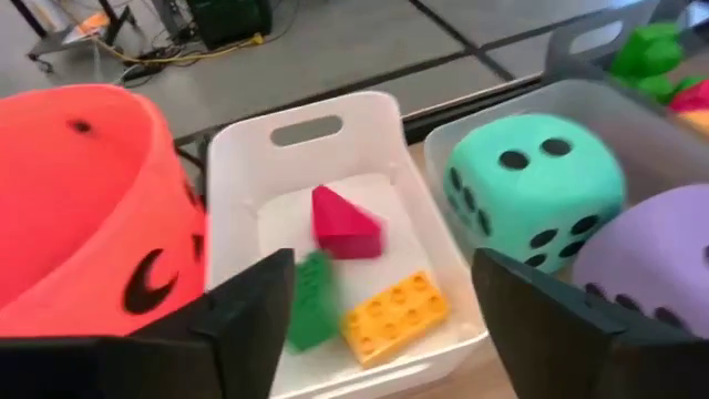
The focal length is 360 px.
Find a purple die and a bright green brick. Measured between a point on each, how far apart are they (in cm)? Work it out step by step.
Purple die: pixel (640, 265), depth ≈ 16.6 cm
Bright green brick: pixel (314, 328), depth ≈ 21.7 cm
Gap in the image plane ≈ 16.6 cm
Depth gap = 21.7 - 16.6 = 5.1 cm
Straight-line distance = sqrt(gap in the image plane^2 + depth gap^2) = sqrt(16.6^2 + 5.1^2) = 17.4 cm
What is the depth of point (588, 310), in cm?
6.7
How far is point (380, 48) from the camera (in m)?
2.22
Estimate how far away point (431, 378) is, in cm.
20.2
